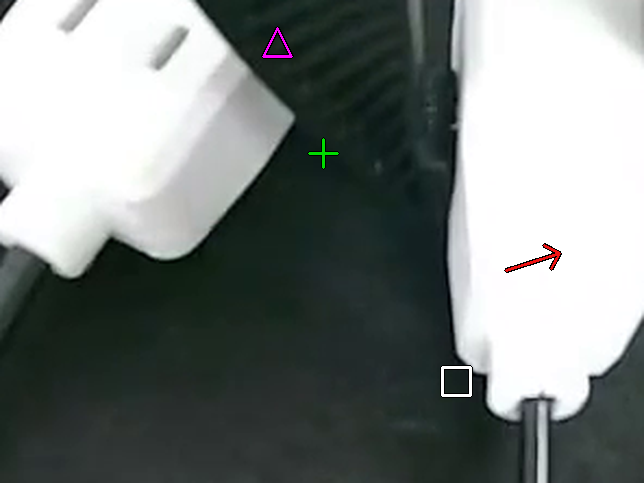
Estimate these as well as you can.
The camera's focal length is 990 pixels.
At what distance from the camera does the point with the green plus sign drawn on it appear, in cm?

12.9 cm.

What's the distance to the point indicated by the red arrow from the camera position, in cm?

9.8 cm.

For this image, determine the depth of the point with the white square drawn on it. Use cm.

11.1 cm.

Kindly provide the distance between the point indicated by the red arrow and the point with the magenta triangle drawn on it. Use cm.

3.5 cm.

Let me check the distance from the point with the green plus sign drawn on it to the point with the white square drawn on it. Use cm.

3.6 cm.

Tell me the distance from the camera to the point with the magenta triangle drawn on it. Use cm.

10.1 cm.

